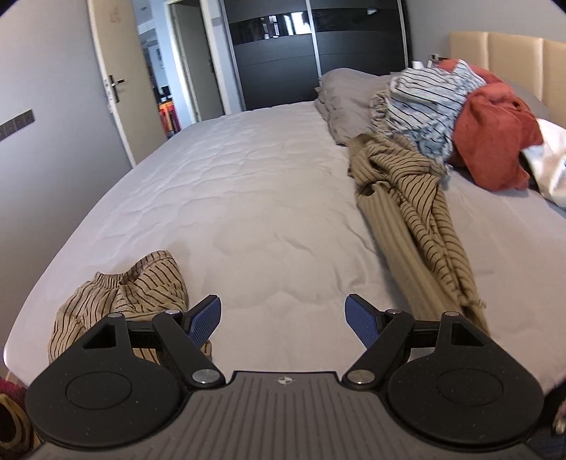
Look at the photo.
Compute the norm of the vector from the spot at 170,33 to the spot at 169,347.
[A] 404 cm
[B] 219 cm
[A] 404 cm
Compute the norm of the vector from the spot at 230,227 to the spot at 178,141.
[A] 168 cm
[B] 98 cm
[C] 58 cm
[B] 98 cm
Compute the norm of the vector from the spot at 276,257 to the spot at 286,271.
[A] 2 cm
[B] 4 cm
[B] 4 cm
